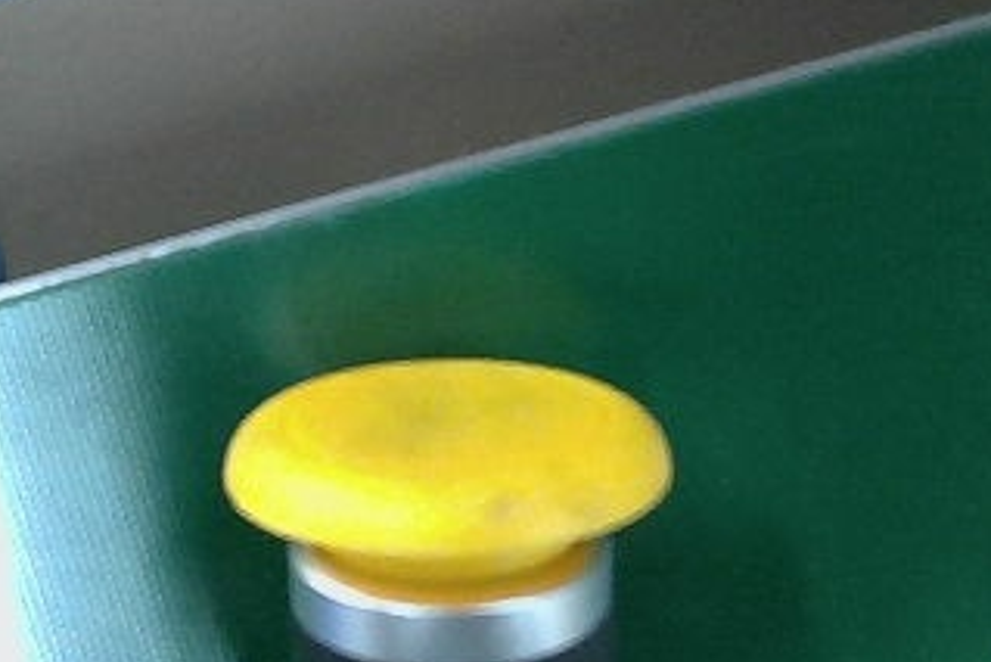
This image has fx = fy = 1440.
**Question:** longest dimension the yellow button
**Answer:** 4.3 centimeters

